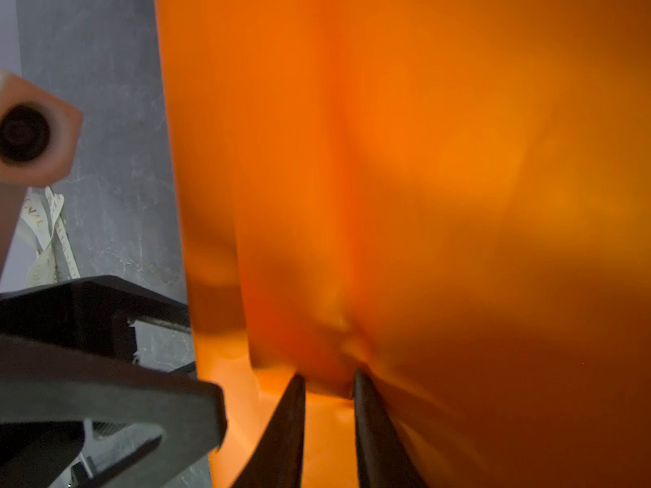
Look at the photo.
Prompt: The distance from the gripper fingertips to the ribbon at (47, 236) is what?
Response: 17.6 in

